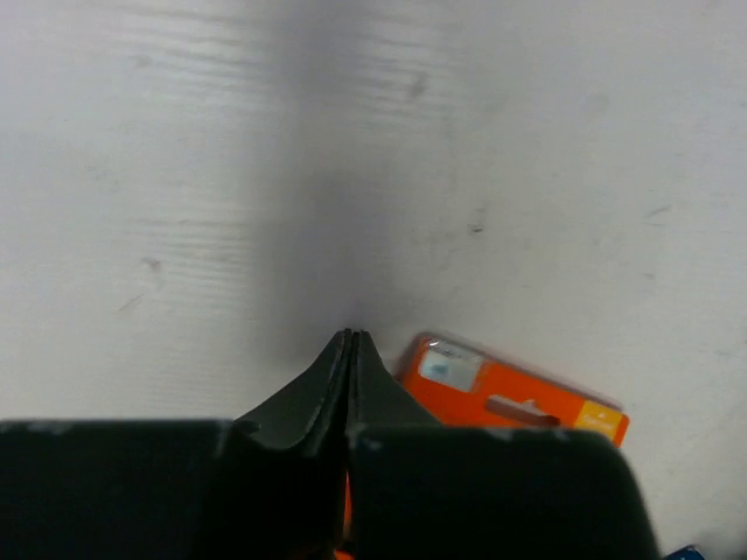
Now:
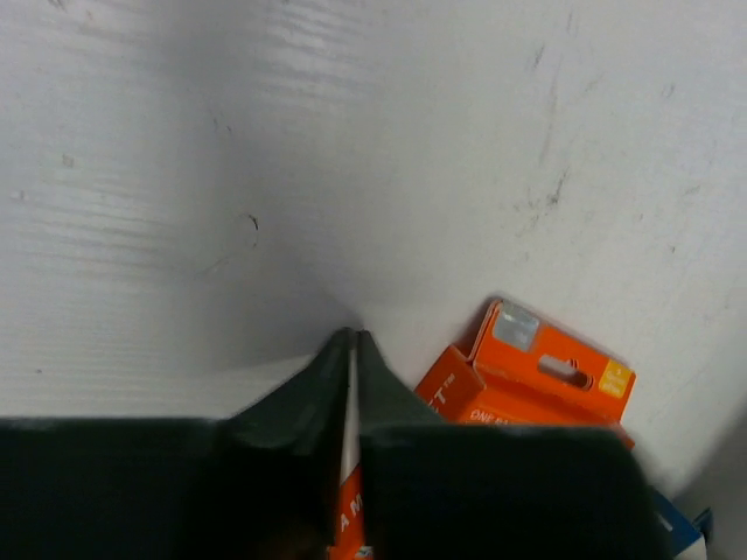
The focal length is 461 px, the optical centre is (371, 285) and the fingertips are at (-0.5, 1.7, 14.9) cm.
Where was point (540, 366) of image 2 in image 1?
[489, 408]
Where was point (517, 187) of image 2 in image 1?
[429, 219]
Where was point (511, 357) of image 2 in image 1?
[448, 397]
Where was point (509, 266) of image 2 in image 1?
[438, 301]
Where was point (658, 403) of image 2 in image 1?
[676, 452]
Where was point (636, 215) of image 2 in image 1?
[590, 240]
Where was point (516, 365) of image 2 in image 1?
[456, 406]
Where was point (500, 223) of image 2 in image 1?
[416, 256]
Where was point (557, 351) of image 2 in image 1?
[511, 391]
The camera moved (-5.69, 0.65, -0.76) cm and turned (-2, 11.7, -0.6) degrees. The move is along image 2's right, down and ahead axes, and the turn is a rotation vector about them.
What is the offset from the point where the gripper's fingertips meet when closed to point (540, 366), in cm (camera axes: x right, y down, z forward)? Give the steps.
Same point in image 1: (489, 408)
Lens distortion: small
Without the rotation = (489, 408) rotated by (2, -11.7, 0.6) degrees = (391, 388)
Parallax in x = 391 - 540 = -149 px
Pixels from centre = 391 - 371 = 20 px
Depth = (focal length * move right - pixels from centre * move ahead) / parallax = (461 * (-5.69) - 20 * (-0.76)) / (-149) = (-2623.09 - (-15.2)) / (-149) = -2607.89 / (-149) = 17.5 cm
Right of the camera = (x - centre x) * depth / focal length = (540 - 371) * 17.5 / 461 = 6.4 cm
Down from the camera = (y - centre y) * depth / focal length = (366 - 285) * 17.5 / 461 = 3.1 cm
From the fingertips = (right, down, depth) - fingertips = (6.4, 3.1, 17.5) - (-0.5, 1.7, 14.9) = (6.9, 1.4, 2.6) cm
Is that point where the fingertips would close? no
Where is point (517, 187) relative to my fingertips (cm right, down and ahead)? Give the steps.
Same point in image 1: (429, 219)
Lens distortion: small
Without the rotation = (429, 219) rotated by (2, -11.7, 0.6) degrees = (335, 203)
Parallax in x = 335 - 517 = -182 px
Pixels from centre = 335 - 371 = -36 px
Depth = (focal length * move right - pixels from centre * move ahead) / parallax = (461 * (-5.69) - (-36) * (-0.76)) / (-182) = (-2623.09 - 27.36) / (-182) = -2650.45 / (-182) = 14.6 cm
Right of the camera = (x - centre x) * depth / focal length = (517 - 371) * 14.6 / 461 = 4.6 cm
Down from the camera = (y - centre y) * depth / focal length = (187 - 285) * 14.6 / 461 = -3.1 cm
From the fingertips = (right, down, depth) - fingertips = (4.6, -3.1, 14.6) - (-0.5, 1.7, 14.9) = (5.1, -4.8, -0.3) cm
Is that point where the fingertips would close? no
